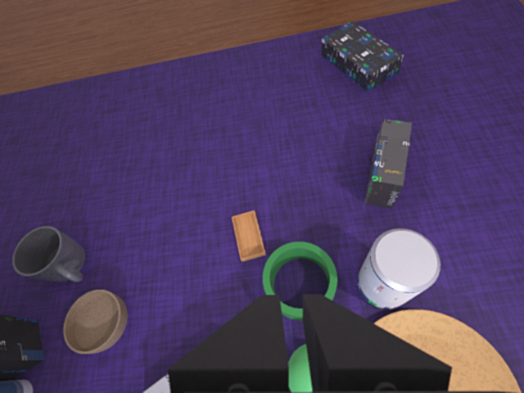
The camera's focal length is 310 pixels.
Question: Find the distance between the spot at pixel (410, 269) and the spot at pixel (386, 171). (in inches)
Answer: Approx. 6.0 in.

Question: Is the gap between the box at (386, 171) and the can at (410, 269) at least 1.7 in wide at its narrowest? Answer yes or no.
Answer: Yes.

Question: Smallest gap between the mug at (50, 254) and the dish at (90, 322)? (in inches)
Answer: Approx. 0.8 in.

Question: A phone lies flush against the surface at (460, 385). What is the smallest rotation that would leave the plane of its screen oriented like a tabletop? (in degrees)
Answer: Approx. 0°.

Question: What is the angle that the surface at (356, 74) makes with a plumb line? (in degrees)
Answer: Approx. 0°.

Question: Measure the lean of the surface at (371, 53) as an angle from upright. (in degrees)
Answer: Approx. 90°.

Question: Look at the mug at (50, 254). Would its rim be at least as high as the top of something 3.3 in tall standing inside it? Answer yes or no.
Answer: No.

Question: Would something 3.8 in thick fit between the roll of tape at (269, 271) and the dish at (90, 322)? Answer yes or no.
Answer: Yes.

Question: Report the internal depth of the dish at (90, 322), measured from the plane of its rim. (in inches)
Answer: Approx. 0.7 in.

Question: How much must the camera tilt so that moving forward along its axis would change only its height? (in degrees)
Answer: Approx. 29°.

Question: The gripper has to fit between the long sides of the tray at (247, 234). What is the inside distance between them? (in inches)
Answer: Approx. 1.3 in.

